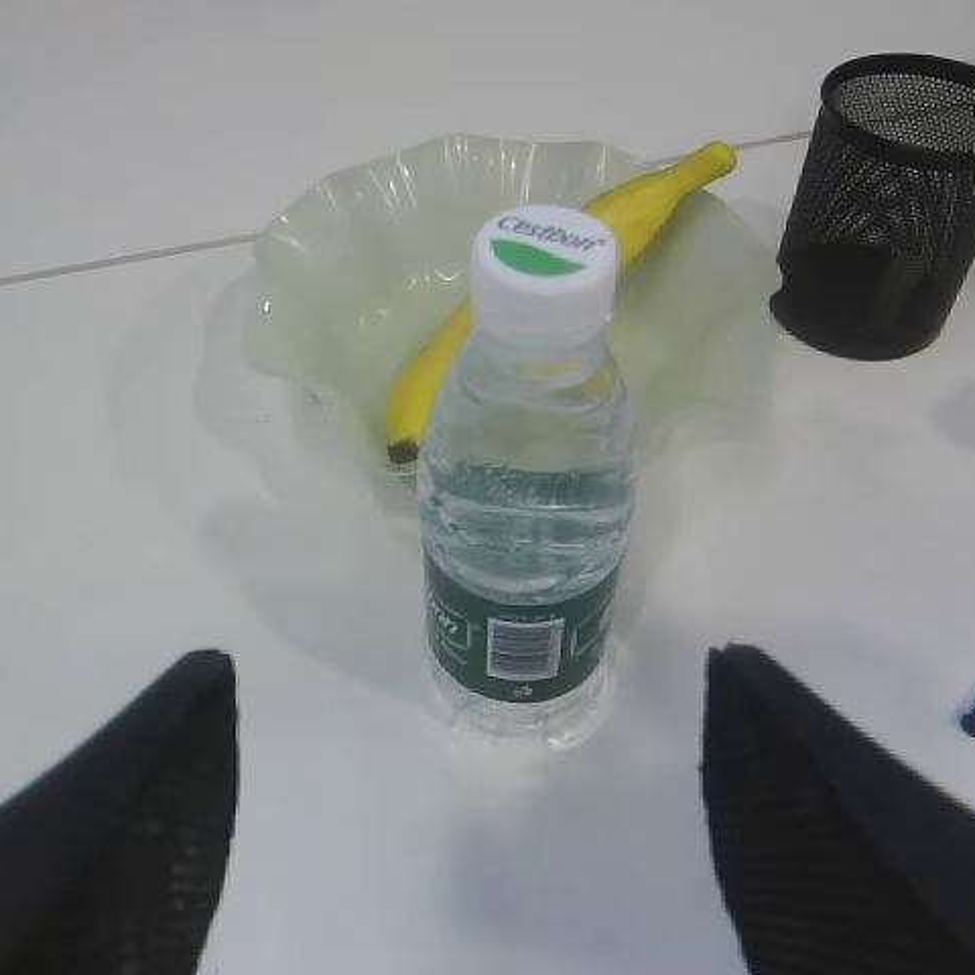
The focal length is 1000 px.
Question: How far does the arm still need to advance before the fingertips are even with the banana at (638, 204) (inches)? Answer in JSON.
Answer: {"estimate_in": 13}

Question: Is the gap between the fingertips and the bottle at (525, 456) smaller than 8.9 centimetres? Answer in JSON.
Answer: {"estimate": false}

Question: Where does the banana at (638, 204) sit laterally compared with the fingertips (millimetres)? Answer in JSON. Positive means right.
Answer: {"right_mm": 76}

